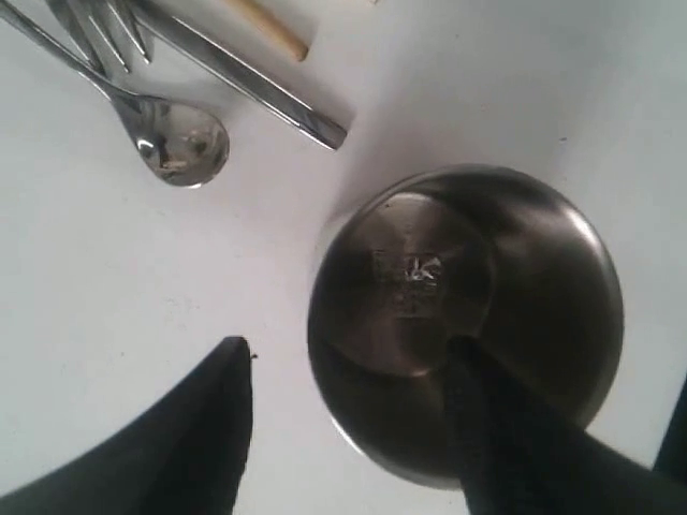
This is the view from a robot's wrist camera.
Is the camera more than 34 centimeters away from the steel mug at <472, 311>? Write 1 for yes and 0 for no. 0
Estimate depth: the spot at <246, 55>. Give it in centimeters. Maybe 19.9 centimeters.
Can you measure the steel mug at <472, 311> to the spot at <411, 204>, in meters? That's roughly 0.048 meters.
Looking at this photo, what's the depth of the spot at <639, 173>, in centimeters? The spot at <639, 173> sits about 21.7 centimeters away.
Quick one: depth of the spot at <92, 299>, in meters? Its depth is about 0.195 meters.
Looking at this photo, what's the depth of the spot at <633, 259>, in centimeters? It's about 21.8 centimeters away.
